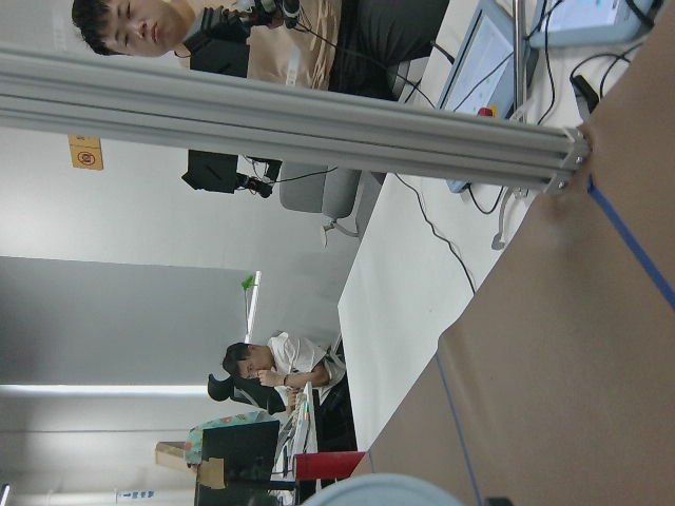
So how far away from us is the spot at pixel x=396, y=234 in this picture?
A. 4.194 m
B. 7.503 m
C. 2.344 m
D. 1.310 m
D
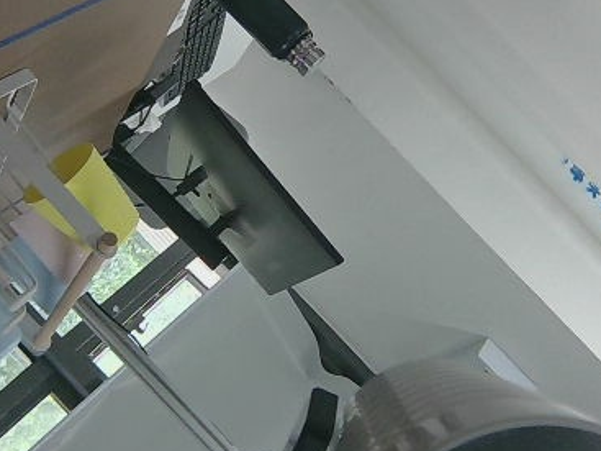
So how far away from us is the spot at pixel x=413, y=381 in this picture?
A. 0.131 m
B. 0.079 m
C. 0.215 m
C
